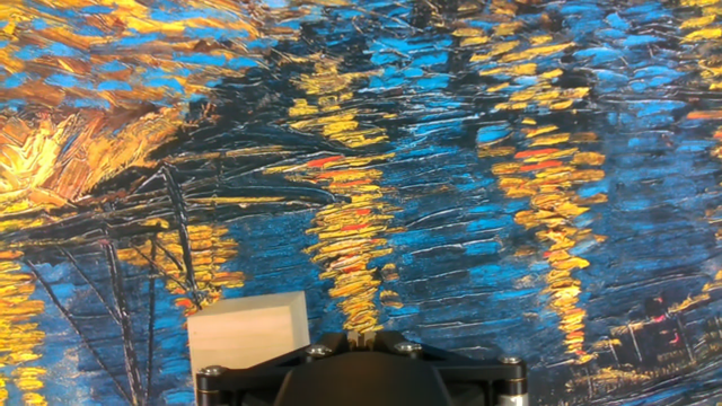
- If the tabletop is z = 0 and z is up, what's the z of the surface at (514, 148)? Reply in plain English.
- Its height is 0.0 inches.
